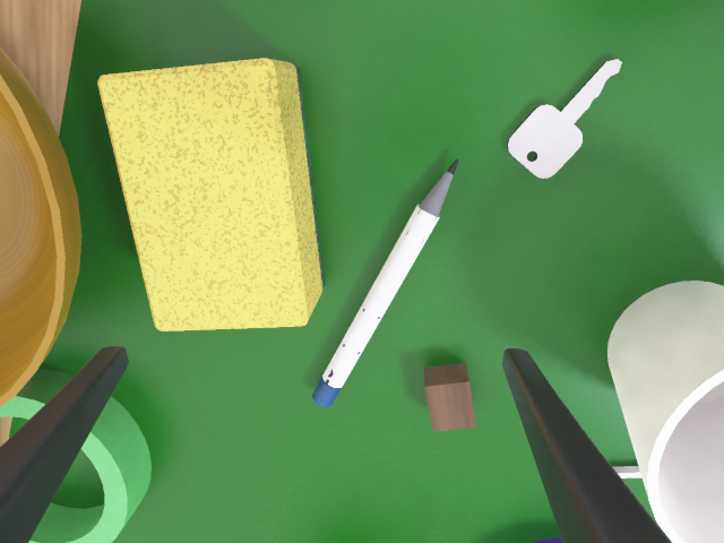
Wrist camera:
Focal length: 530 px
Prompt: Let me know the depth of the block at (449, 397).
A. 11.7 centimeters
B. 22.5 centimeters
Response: B

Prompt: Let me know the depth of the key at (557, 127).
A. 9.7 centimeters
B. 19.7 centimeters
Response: B

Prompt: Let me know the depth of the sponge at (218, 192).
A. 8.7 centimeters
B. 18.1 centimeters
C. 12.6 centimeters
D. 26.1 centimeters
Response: B

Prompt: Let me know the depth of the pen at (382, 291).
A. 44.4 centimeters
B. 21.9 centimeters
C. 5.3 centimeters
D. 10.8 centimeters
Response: B

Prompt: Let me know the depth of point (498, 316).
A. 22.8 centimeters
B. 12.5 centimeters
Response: A

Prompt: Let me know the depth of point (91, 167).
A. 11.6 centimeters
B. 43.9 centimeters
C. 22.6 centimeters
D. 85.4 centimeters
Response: C

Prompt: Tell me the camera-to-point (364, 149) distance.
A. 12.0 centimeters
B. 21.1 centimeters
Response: B

